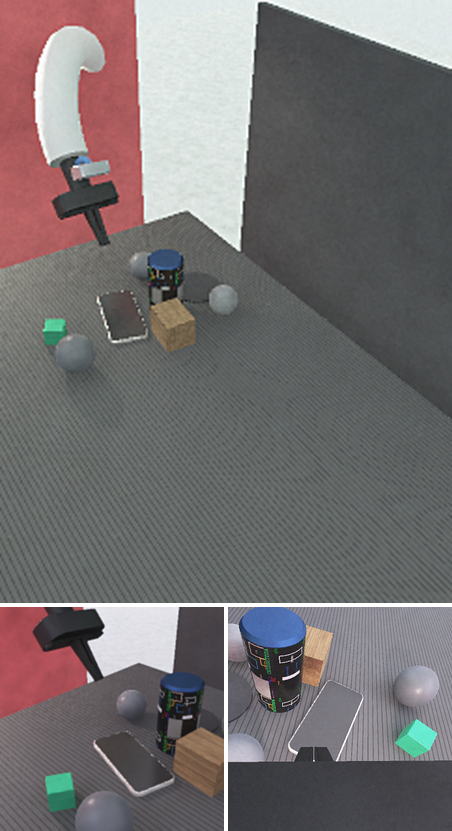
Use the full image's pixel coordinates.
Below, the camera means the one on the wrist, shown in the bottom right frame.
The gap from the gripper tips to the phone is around 131mm.
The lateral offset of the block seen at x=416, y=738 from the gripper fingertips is 139mm to the right.
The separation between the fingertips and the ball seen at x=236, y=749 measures 87mm.
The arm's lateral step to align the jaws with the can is 36mm to the left.
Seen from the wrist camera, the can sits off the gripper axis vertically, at 75mm up.
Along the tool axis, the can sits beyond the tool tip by 55mm.
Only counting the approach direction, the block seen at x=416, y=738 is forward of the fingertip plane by 96mm.
